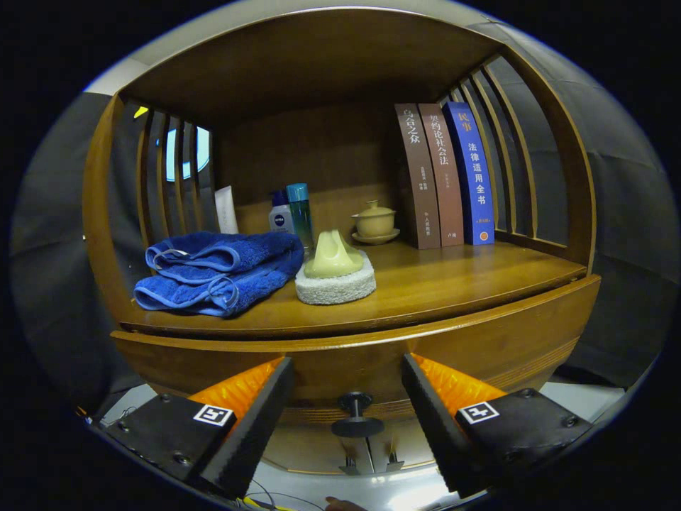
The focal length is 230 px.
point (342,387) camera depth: 129 mm
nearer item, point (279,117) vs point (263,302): point (263,302)
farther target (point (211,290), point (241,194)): point (241,194)
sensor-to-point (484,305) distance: 147 mm
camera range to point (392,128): 335 mm
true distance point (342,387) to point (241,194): 491 mm
